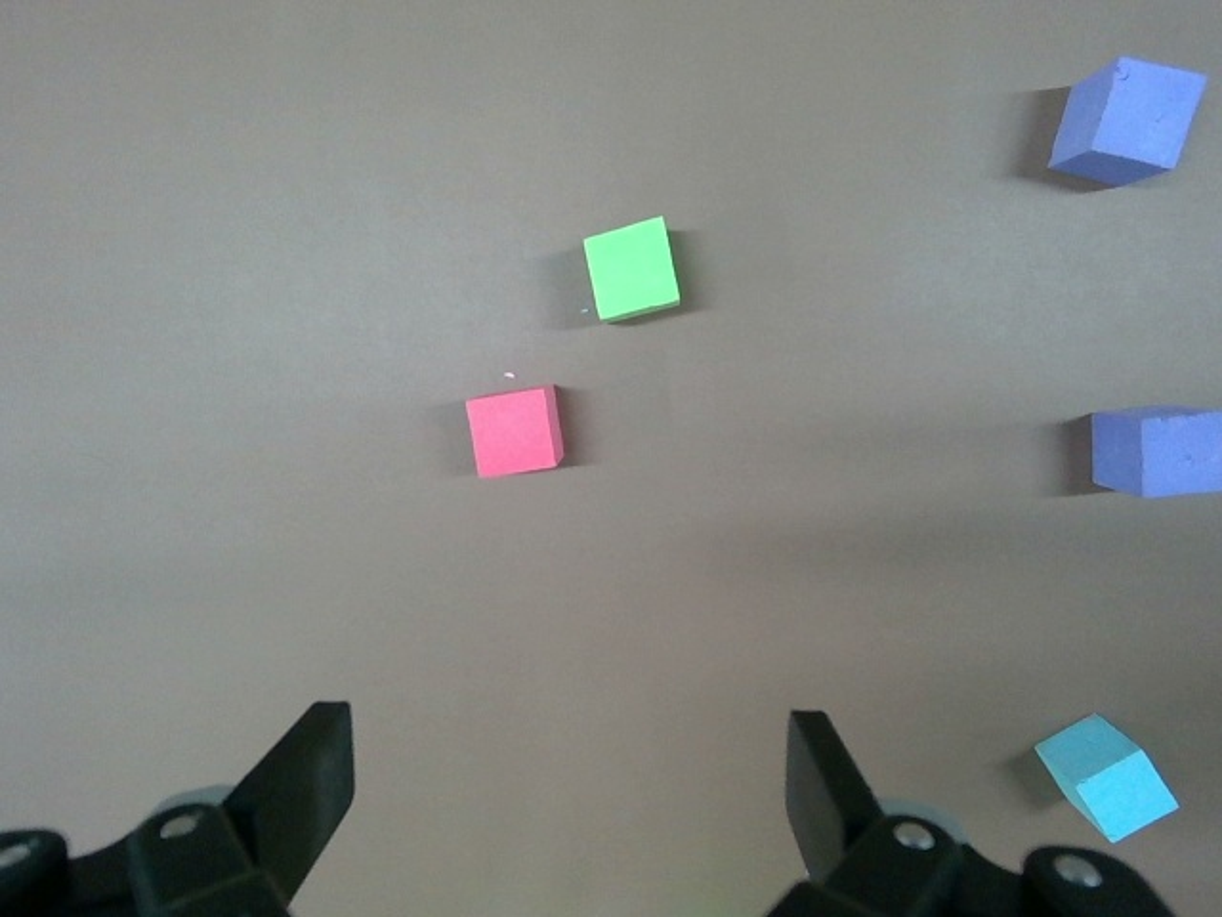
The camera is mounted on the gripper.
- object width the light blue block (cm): 6.8
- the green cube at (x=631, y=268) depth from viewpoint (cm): 54.1
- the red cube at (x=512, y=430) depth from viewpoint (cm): 56.6
